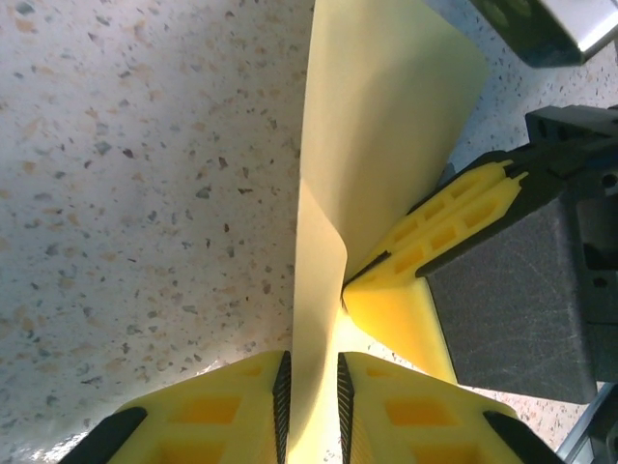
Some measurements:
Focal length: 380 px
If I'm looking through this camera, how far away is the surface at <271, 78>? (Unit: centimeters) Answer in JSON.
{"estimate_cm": 11.1}
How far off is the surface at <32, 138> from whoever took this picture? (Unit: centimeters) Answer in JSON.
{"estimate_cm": 8.4}
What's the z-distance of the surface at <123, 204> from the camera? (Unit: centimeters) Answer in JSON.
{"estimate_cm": 9.4}
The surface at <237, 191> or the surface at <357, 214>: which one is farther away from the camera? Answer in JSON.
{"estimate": "surface at <357, 214>"}
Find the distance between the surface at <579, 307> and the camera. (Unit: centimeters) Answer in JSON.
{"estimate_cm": 8.9}
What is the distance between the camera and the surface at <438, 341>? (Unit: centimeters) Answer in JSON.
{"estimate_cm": 10.0}
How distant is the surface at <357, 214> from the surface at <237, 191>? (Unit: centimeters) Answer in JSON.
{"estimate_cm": 4.4}
